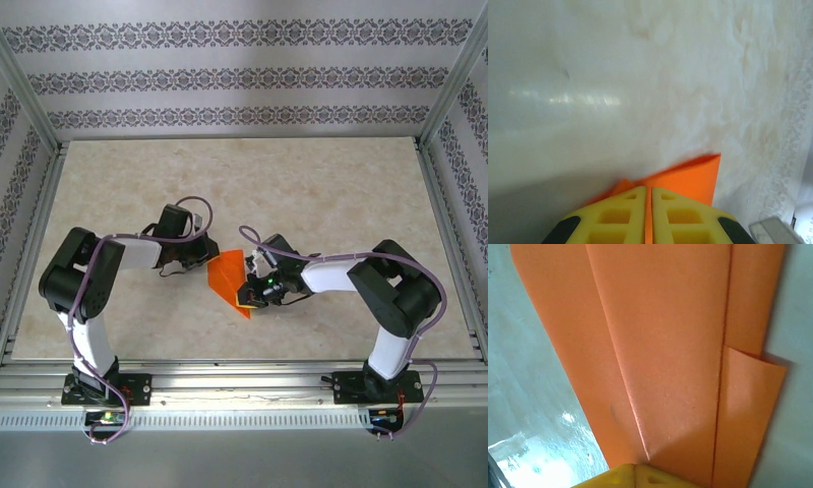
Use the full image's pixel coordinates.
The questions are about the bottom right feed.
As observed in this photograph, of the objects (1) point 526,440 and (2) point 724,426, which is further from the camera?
(1) point 526,440

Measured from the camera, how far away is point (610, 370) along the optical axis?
0.083 meters

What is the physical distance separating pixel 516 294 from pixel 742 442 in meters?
0.103

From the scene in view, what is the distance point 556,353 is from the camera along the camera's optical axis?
109 millimetres

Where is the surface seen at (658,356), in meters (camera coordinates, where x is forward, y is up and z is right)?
(0.069, 0.002, 0.002)

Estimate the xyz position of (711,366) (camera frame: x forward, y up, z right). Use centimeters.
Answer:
(6.1, 0.0, 1.2)

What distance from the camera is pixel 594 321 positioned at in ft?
0.260

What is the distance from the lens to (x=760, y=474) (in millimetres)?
62

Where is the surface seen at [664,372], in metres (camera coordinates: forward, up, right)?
(0.069, -0.001, 0.003)

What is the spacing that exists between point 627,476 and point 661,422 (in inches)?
0.74

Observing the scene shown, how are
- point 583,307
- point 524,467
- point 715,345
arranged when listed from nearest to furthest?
point 715,345
point 583,307
point 524,467

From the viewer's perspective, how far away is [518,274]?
111 mm

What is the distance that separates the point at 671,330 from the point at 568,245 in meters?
0.037

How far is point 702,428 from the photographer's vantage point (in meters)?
0.068

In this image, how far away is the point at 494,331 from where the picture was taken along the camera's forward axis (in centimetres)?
15.0

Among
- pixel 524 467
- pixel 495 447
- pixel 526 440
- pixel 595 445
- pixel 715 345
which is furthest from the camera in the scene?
pixel 495 447

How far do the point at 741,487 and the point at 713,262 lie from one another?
49 mm

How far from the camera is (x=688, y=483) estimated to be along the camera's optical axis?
77 mm

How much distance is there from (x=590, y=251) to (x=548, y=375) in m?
0.064

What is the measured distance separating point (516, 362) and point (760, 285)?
12.5 centimetres

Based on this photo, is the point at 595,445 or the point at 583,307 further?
the point at 595,445

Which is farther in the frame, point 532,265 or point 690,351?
point 532,265

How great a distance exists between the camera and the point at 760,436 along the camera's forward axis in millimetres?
59
